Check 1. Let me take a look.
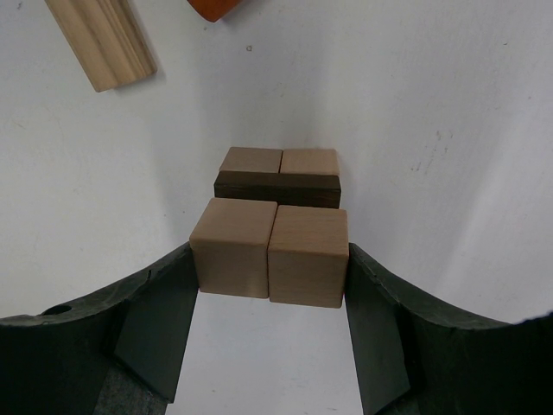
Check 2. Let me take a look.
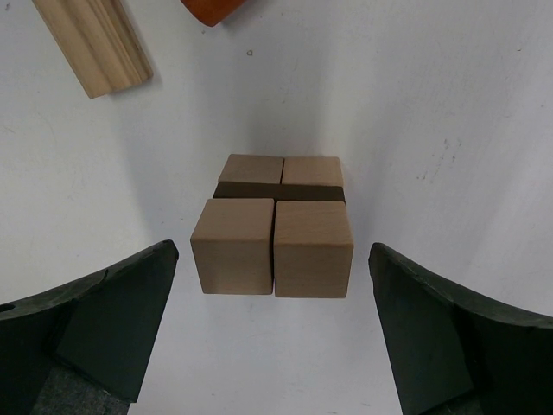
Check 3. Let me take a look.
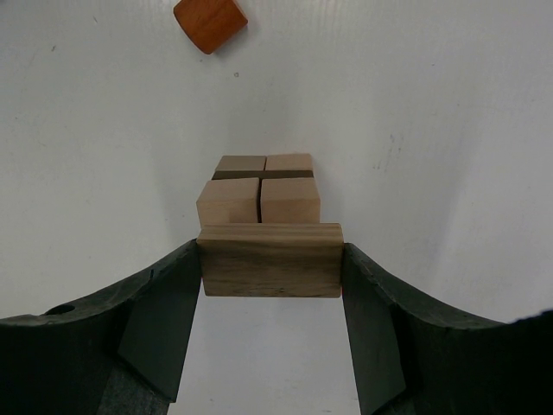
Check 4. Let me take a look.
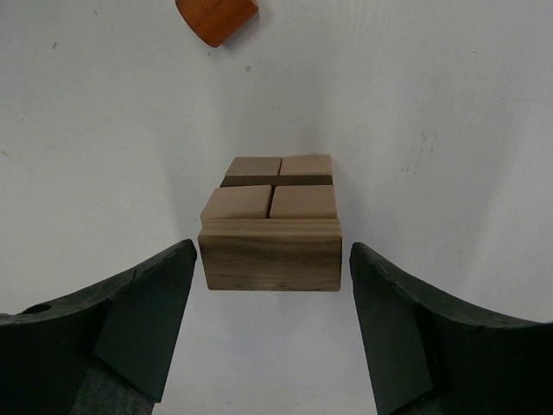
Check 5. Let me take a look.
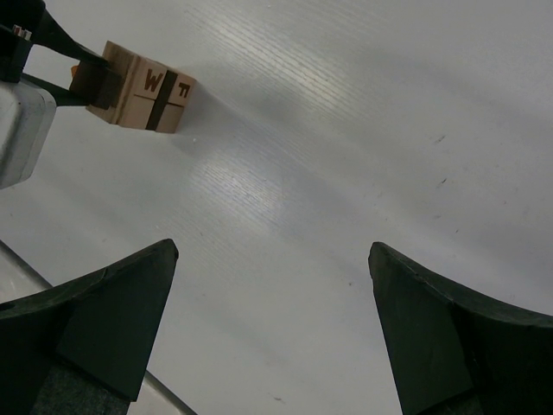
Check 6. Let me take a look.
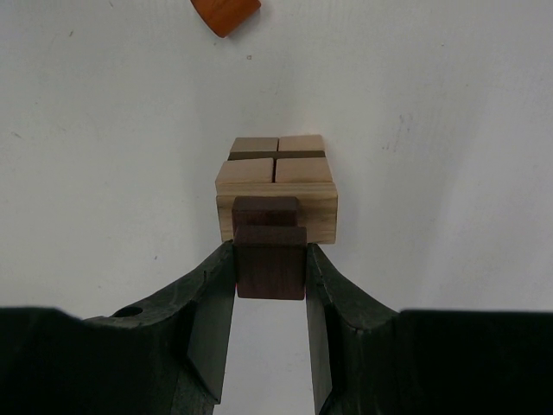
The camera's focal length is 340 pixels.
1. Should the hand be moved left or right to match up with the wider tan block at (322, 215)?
right
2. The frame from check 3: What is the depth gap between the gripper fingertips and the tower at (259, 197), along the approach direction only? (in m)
0.037
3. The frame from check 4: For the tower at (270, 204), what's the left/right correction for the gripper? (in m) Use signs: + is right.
-0.001
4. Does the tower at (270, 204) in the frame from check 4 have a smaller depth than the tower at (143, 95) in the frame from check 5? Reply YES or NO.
YES
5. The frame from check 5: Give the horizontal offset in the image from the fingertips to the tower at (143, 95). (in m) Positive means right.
-0.118
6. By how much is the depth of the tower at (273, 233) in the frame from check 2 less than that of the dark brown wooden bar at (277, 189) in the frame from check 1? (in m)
0.025
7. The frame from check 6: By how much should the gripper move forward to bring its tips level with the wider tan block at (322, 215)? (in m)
0.024
